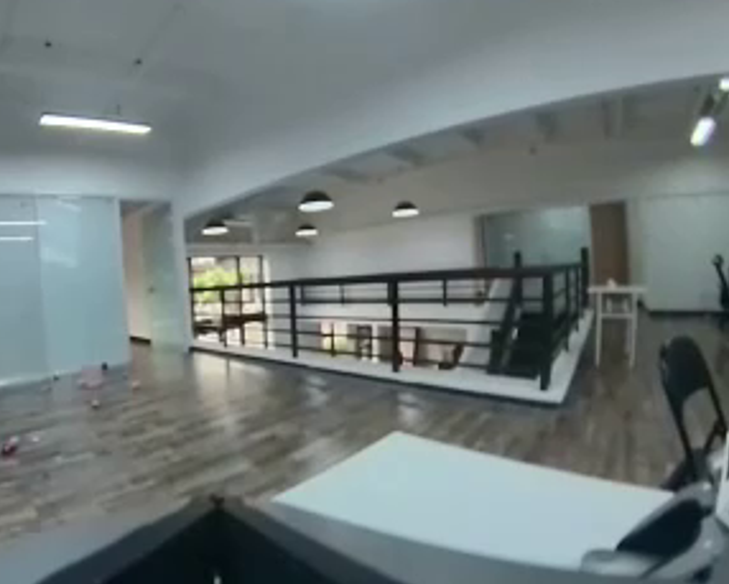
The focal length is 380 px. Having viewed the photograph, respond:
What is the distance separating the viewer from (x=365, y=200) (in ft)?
17.455

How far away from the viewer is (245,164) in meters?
4.076

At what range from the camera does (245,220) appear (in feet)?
16.097

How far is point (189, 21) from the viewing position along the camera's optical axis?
2.903 m

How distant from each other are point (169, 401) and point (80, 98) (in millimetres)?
3520

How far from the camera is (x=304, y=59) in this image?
11.572ft

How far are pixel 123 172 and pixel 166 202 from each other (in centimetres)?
74.2

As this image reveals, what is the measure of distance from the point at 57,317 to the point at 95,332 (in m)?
0.505

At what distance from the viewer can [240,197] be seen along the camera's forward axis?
13.832 ft

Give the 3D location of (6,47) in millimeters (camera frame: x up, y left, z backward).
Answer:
(2352, 2869, -2134)

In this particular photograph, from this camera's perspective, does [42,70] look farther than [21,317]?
No

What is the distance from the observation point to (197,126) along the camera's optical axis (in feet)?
14.683

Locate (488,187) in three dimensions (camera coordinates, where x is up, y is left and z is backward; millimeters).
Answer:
(1372, -1680, -5444)

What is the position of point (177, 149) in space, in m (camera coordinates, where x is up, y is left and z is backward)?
(2.005, 2.377, -4.658)

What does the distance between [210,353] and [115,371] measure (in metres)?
1.295

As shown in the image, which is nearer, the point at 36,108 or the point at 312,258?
the point at 36,108

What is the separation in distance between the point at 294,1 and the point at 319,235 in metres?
2.891

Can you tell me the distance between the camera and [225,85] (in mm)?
4125

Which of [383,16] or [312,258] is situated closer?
[383,16]

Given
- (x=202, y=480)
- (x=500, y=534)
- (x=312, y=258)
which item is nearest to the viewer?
(x=500, y=534)

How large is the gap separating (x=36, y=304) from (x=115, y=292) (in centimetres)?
98.1

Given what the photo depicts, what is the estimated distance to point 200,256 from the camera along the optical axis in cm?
484.6

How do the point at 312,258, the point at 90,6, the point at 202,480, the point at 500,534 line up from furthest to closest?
the point at 312,258, the point at 90,6, the point at 202,480, the point at 500,534
